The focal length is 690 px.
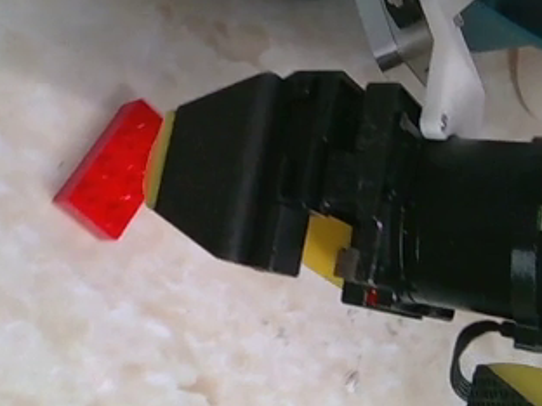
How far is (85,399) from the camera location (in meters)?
0.32

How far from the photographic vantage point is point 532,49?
1.802 feet

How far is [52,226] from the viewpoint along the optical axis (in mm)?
314

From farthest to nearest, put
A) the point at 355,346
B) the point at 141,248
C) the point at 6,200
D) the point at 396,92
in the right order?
the point at 355,346
the point at 141,248
the point at 6,200
the point at 396,92

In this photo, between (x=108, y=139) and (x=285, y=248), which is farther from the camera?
(x=108, y=139)

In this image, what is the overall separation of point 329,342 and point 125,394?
13.6 cm

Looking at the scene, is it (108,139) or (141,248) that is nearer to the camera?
(108,139)

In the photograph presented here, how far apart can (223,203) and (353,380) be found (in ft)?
0.84

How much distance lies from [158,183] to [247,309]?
17.5cm

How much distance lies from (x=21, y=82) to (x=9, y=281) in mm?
92

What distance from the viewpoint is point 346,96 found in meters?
0.21

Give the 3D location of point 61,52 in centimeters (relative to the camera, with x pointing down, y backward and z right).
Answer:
(-7.3, -31.9, -10.2)

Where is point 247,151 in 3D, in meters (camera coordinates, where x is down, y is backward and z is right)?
(-0.016, -0.208, -0.007)

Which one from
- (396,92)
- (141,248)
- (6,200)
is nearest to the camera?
(396,92)

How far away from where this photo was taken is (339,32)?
440 mm

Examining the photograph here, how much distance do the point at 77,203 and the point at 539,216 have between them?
192 mm

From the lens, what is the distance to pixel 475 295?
214mm

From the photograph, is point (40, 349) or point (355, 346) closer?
point (40, 349)

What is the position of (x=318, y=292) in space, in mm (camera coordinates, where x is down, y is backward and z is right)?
(53, -418, 27)

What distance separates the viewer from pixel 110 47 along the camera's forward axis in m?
0.34

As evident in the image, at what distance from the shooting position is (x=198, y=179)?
0.21 m

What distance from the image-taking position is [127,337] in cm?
33.8
